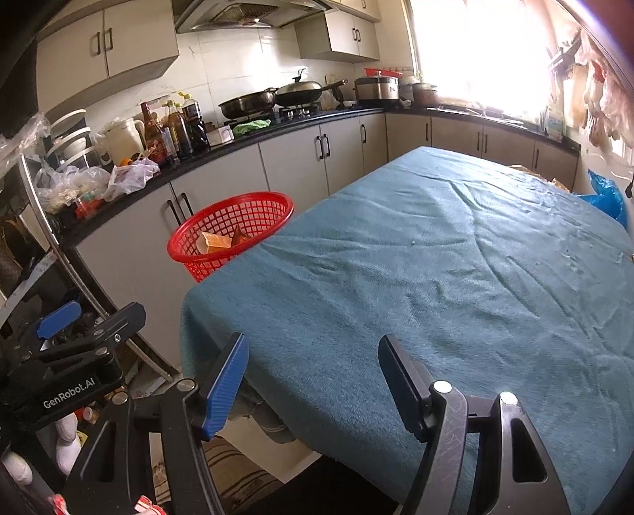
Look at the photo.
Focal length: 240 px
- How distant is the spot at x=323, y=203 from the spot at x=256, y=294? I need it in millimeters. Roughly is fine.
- 182 mm
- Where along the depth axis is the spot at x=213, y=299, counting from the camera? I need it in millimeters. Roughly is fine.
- 224 mm
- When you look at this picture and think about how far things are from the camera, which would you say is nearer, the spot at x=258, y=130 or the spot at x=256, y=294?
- the spot at x=256, y=294
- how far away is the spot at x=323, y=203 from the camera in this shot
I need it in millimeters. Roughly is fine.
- 341 mm
